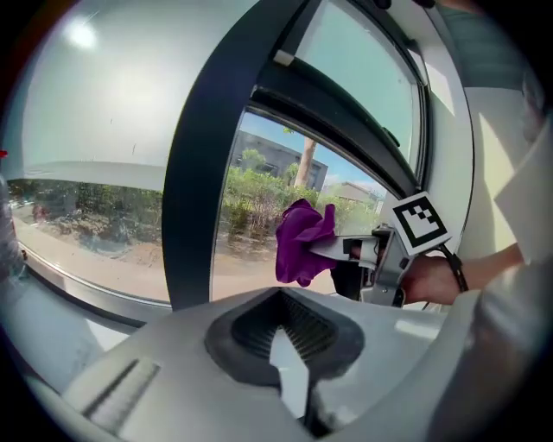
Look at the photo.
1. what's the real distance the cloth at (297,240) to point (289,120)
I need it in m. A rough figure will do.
About 0.29 m apart.
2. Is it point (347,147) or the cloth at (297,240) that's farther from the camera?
Point (347,147) is more distant.
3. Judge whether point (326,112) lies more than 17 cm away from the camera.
yes
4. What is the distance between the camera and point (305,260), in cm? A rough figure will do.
It's roughly 19 cm from the lens.
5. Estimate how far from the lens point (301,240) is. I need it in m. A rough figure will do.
0.18 m, roughly.
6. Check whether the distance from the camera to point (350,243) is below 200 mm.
yes
